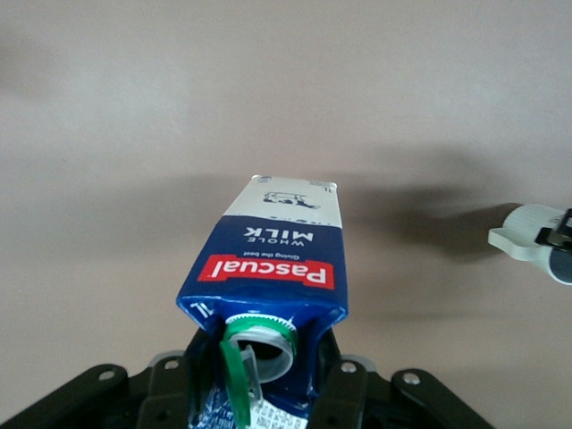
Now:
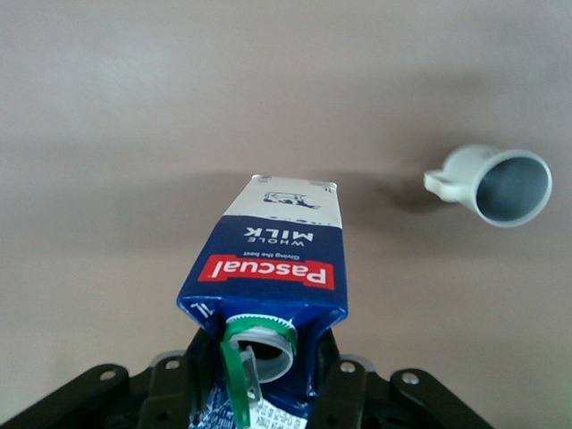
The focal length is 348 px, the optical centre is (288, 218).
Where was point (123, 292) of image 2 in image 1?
hidden
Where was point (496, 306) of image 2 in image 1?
[540, 339]
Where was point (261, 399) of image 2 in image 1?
moved
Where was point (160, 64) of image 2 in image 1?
[248, 136]
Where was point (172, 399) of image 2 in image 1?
on the gripper
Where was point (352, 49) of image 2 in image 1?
[417, 122]
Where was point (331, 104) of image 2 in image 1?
[397, 167]
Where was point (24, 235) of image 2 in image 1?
[109, 287]
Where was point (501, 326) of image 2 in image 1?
[546, 358]
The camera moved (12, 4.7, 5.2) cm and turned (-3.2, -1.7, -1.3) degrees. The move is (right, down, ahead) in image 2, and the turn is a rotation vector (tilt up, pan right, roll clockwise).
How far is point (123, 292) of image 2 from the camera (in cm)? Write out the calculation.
Match in image 1: hidden, so can't triangulate
Depth by eye ~ 53.2 cm
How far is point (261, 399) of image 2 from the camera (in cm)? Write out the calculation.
Match in image 1: it moved, so can't triangulate
Depth by eye ~ 14.2 cm
